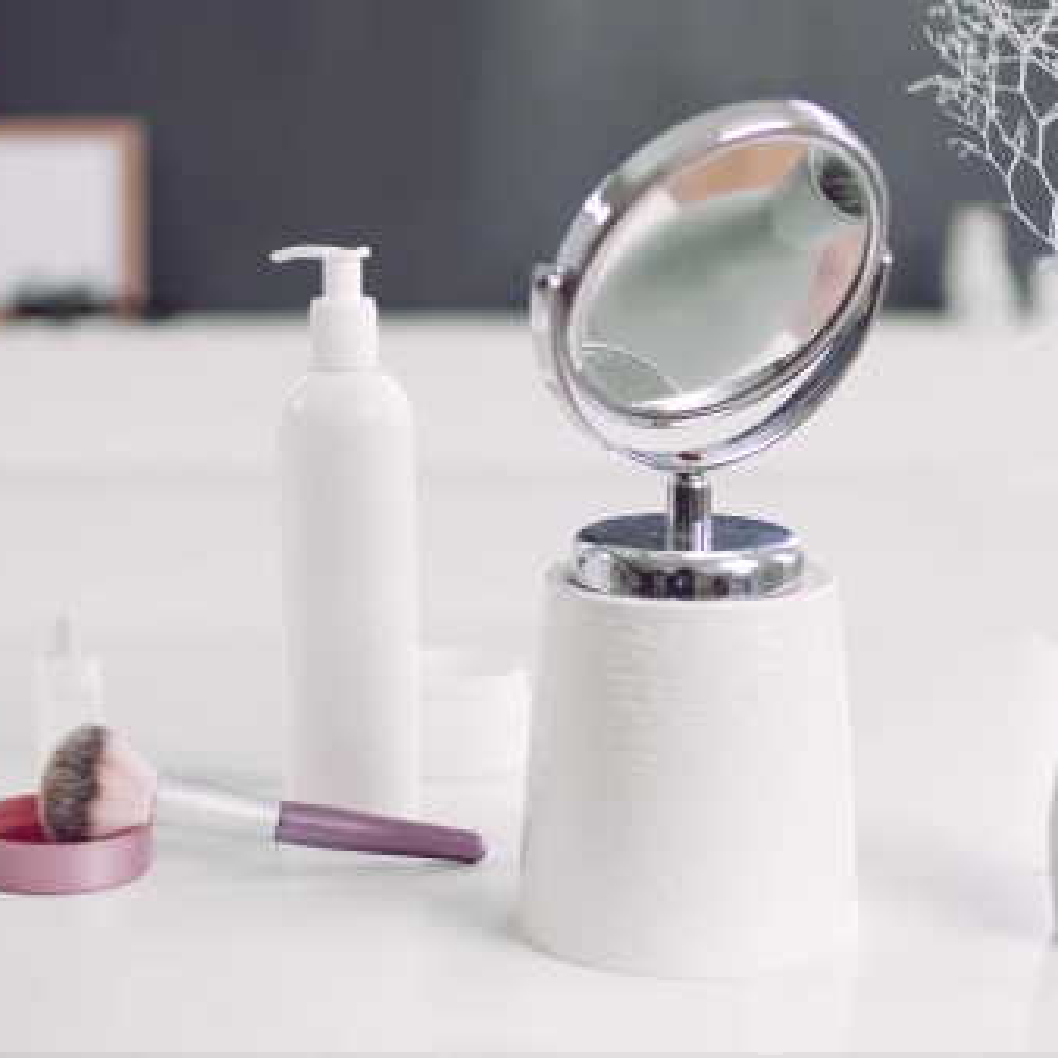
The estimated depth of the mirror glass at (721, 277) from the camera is 0.995 m.
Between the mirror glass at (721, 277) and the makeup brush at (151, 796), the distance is 0.267 m.
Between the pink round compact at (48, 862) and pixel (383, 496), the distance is 0.178 m.
